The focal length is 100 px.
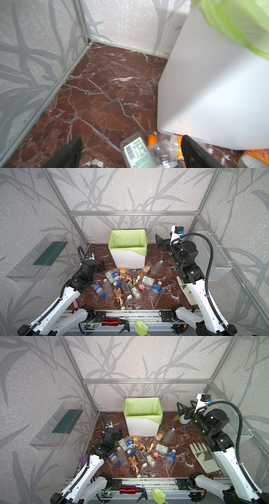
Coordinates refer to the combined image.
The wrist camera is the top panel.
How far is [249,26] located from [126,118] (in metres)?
0.327

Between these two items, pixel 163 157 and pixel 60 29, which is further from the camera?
pixel 60 29

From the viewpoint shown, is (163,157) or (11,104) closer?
(163,157)

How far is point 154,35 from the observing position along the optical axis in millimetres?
512

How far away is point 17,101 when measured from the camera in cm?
31.4

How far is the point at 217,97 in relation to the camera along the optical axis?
0.145 m

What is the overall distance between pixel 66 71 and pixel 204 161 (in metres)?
0.565

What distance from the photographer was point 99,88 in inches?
15.68

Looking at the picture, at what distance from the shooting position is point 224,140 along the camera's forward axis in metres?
0.270

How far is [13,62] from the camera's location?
0.283 m

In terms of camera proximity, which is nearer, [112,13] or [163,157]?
[163,157]

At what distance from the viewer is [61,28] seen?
41.3 cm

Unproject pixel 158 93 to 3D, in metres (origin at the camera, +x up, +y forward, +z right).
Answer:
(-0.034, 0.405, 0.094)

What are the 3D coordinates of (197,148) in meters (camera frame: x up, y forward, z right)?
(-0.044, 0.076, 0.046)

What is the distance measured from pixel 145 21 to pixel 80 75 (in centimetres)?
36.7

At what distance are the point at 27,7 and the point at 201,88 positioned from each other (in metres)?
0.480

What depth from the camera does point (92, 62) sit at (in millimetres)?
466
